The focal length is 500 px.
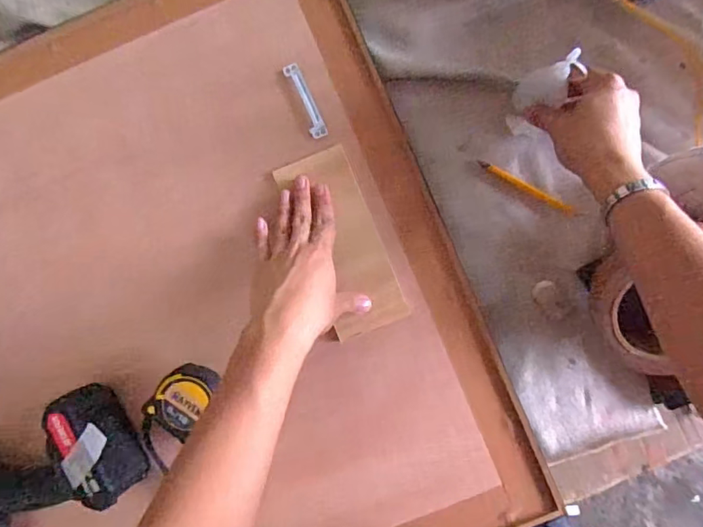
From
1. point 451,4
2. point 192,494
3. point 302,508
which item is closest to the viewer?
point 192,494

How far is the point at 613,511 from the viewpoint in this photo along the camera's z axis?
127.1cm

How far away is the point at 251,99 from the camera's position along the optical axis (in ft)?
1.729

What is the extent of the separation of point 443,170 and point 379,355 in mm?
204

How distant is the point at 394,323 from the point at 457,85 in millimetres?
257

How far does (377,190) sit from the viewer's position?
0.509m

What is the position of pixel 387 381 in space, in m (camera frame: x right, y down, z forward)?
(0.036, 0.119, 0.508)

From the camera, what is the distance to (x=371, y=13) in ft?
1.747

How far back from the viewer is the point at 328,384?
0.498 metres

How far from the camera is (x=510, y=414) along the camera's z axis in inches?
19.57

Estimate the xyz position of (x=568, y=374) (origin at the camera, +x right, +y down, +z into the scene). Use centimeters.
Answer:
(22.2, 11.4, 52.2)

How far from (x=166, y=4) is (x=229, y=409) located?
0.449 metres

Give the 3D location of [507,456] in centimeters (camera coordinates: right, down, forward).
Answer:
(15.3, 19.0, 49.7)

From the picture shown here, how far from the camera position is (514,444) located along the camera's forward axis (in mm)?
497

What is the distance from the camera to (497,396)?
49.8cm

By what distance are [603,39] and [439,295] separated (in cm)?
32.1

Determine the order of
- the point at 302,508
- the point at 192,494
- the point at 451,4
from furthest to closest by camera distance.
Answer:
the point at 451,4
the point at 302,508
the point at 192,494

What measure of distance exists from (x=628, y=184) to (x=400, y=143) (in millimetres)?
214

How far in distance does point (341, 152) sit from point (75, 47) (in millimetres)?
320

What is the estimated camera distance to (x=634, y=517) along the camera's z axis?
1.262 m

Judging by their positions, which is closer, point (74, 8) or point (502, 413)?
point (502, 413)

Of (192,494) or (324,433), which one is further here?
(324,433)
